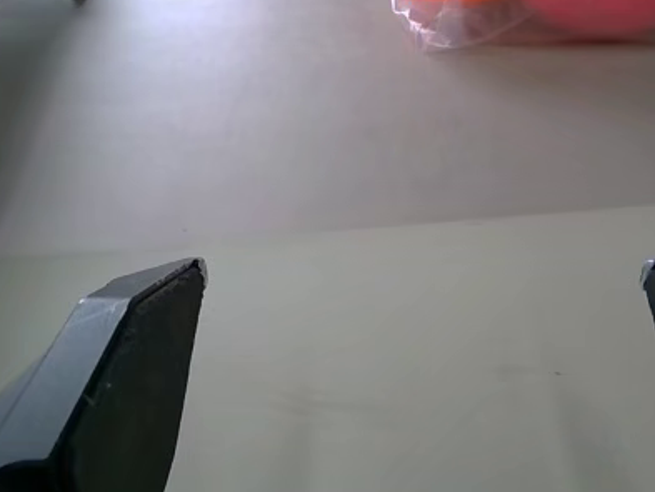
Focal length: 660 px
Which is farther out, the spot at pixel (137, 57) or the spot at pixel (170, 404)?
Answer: The spot at pixel (137, 57)
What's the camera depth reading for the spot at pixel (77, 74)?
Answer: 322 mm
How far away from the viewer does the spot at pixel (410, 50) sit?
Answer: 325 mm
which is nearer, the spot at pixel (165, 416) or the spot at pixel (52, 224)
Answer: The spot at pixel (165, 416)
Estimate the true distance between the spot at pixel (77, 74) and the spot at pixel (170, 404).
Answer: 272 mm
